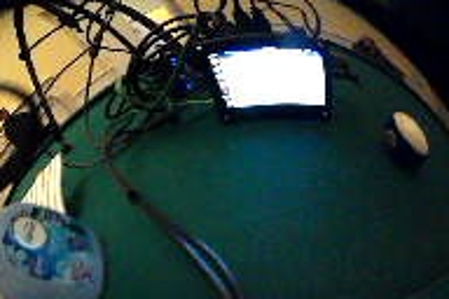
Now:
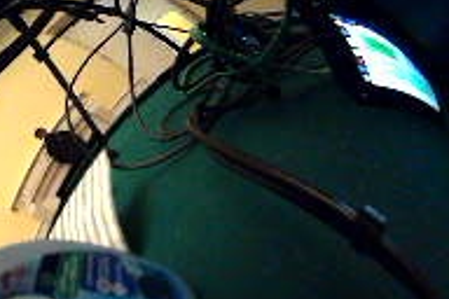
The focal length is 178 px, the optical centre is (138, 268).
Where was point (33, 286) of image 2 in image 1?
[30, 215]
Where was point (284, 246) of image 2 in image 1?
[138, 212]
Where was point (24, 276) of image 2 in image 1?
[27, 213]
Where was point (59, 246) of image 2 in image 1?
[36, 205]
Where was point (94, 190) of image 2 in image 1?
[50, 182]
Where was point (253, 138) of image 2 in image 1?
[146, 156]
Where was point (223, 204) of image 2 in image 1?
[120, 194]
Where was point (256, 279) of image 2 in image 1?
[125, 228]
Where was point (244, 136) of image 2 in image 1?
[143, 154]
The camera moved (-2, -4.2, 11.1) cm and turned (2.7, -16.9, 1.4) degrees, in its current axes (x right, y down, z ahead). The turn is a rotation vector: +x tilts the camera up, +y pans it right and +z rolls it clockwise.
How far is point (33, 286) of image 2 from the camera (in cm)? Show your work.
In image 1: (30, 215)
Lens distortion: too large to triangulate
Depth by eye ~ 4.8 cm
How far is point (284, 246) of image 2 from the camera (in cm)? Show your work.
In image 1: (138, 212)
Lens distortion: too large to triangulate
Depth by eye ~ 7.3 cm
